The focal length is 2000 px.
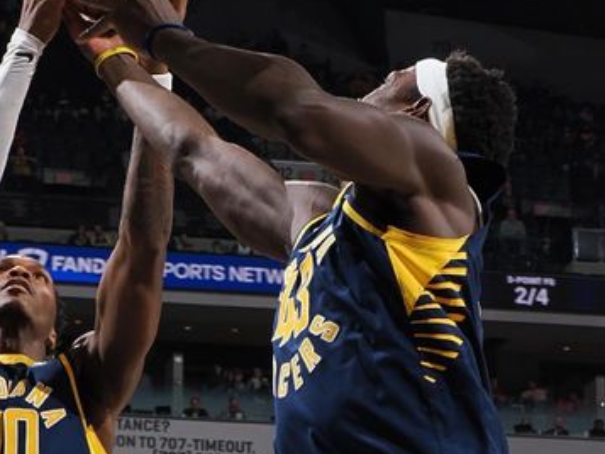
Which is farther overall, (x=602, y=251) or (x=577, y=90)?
(x=577, y=90)

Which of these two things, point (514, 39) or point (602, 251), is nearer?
point (602, 251)

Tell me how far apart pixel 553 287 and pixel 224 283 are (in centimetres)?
629

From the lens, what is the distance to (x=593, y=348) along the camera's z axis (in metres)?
39.9

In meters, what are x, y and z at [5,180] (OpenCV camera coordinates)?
(-5.48, -0.86, 36.99)

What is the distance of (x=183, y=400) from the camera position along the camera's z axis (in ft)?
115

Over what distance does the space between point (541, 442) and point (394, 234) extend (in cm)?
3132

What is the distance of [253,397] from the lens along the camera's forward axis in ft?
115

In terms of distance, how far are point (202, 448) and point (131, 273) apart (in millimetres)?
28595

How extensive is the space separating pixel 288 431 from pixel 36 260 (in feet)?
7.27

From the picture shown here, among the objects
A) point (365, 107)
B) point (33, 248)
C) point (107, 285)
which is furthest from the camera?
point (33, 248)

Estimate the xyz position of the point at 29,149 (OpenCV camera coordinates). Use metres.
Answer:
(-5.29, -1.49, 38.84)

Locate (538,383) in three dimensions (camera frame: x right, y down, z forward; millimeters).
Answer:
(4811, 3201, 40891)

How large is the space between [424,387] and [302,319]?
1.23ft

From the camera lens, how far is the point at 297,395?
4.87m

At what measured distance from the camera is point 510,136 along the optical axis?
510 cm

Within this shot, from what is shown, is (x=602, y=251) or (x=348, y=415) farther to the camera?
(x=602, y=251)

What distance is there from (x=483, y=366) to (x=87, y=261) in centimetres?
3077

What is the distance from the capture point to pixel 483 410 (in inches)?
193

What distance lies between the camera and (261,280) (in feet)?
120

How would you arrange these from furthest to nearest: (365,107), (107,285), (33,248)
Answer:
(33,248) → (107,285) → (365,107)

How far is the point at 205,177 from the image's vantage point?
17.6ft

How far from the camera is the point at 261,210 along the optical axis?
5.44m
